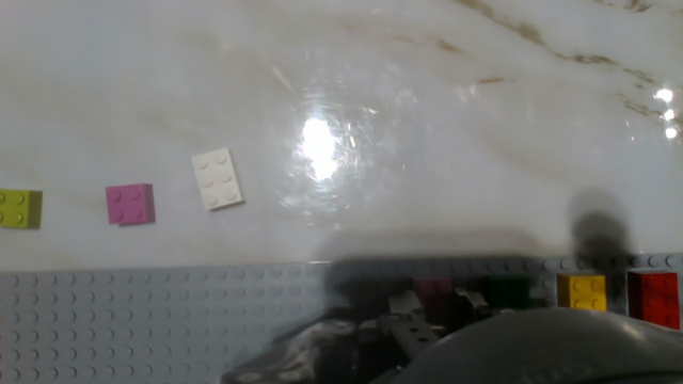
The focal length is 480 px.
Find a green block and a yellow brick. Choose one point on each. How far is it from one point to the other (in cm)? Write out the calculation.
Green block: pixel (19, 202), depth ≈ 20.4 cm
Yellow brick: pixel (582, 292), depth ≈ 20.5 cm
Gap across the image ≈ 24.0 cm
Depth gap = 20.5 - 20.4 = 0.1 cm
Total distance = √(gap across the image² + depth gap²) = √(24.0² + 0.1²) = 24.0 cm
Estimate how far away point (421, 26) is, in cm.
21.9
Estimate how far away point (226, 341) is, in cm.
21.0
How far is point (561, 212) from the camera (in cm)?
21.9
